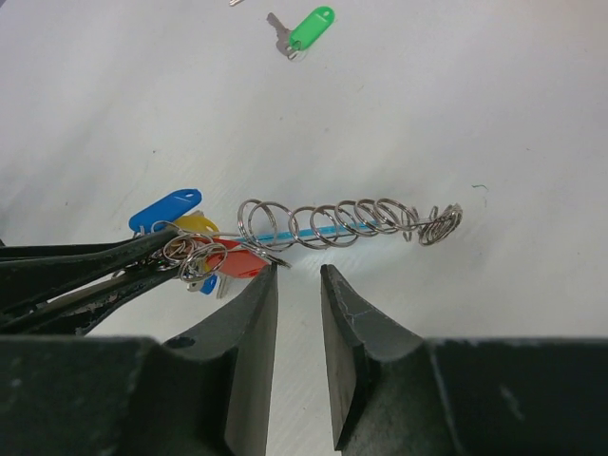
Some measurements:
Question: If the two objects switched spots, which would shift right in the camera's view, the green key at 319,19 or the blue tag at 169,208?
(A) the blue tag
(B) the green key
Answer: (A)

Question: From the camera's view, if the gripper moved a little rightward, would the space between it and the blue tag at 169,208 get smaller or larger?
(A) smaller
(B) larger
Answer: (B)

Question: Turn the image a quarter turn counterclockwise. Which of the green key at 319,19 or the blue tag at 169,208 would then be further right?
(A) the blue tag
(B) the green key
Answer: (A)

